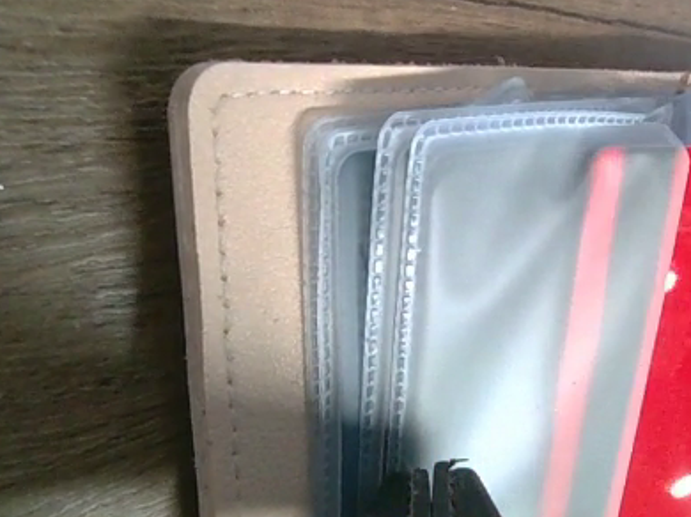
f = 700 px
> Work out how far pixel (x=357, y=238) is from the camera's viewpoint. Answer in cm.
8.2
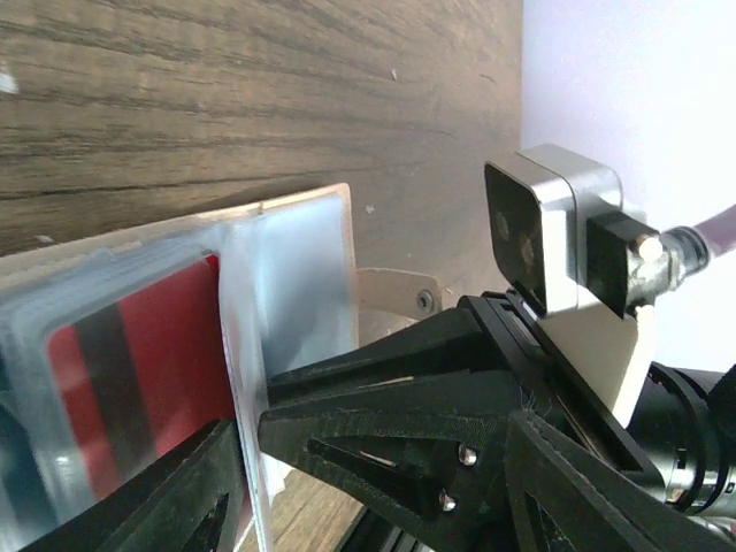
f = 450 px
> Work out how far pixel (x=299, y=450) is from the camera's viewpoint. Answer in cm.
13.8
